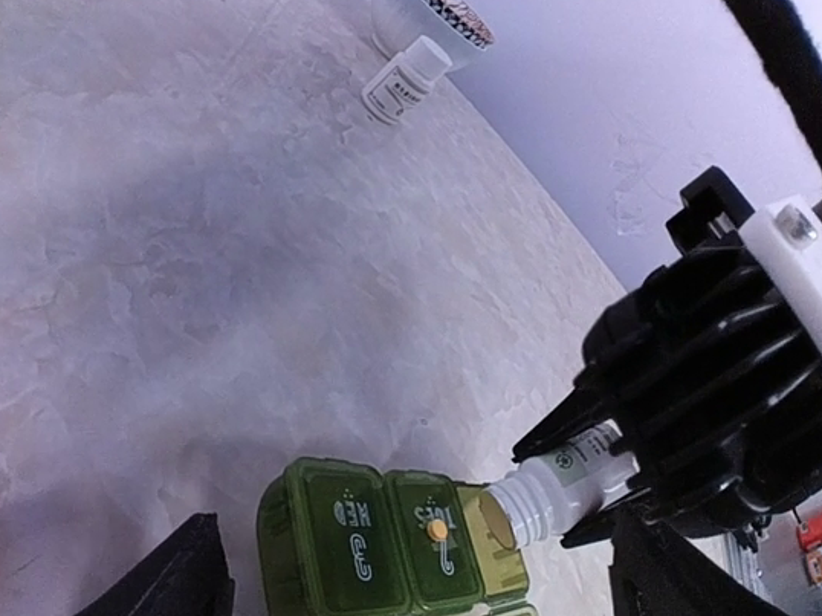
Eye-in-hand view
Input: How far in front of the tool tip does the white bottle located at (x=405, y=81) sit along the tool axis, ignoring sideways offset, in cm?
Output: 29.4
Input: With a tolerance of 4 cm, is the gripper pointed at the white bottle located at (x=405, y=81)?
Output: no
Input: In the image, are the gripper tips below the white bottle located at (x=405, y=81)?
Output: yes
